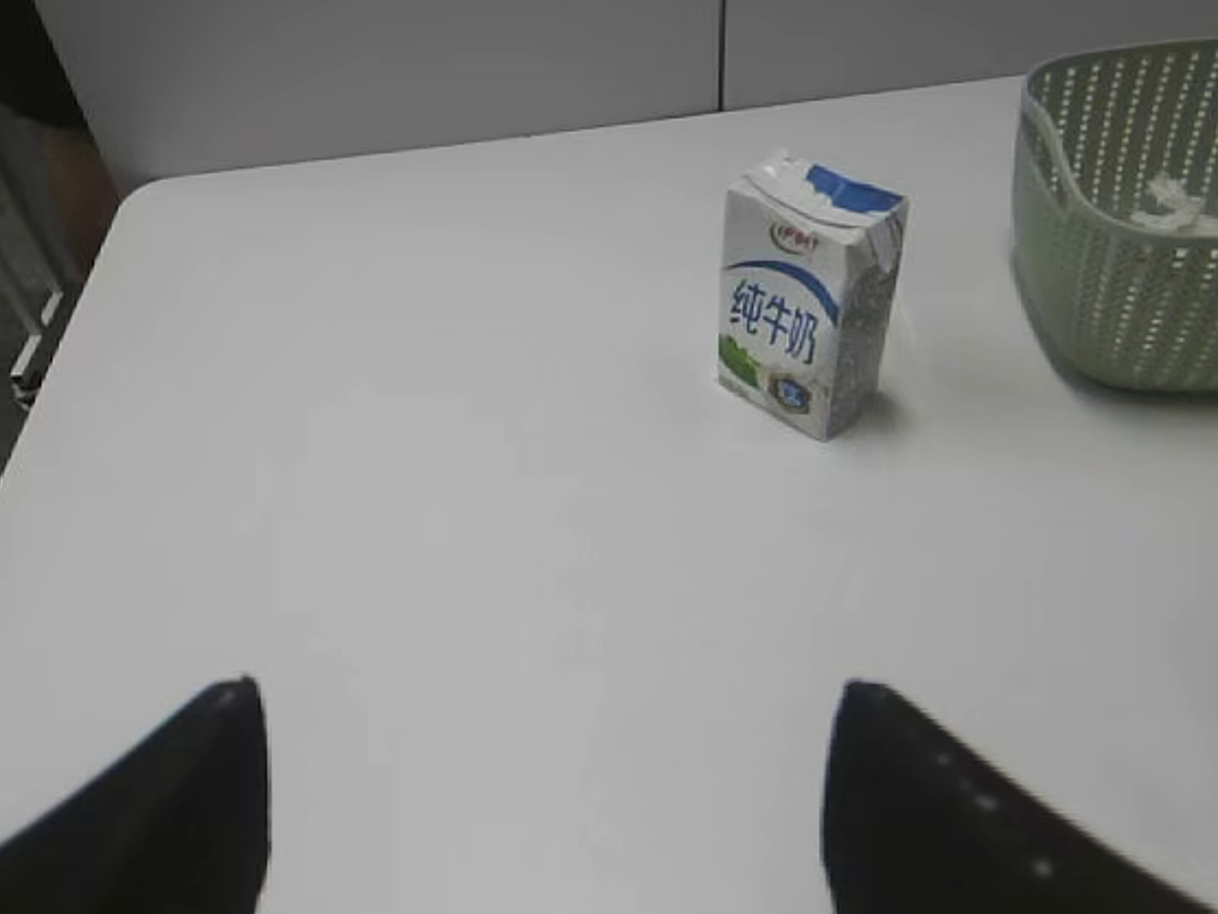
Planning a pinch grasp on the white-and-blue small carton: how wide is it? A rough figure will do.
The width of the white-and-blue small carton is 7 cm.
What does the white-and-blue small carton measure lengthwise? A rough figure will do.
Lengthwise, the white-and-blue small carton comes in at around 11 cm.
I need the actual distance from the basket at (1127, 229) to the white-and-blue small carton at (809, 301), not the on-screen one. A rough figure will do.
The basket and the white-and-blue small carton are 12 cm apart.
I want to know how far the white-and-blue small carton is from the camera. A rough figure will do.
From the viewpoint of this photo, the white-and-blue small carton is 44 cm away.
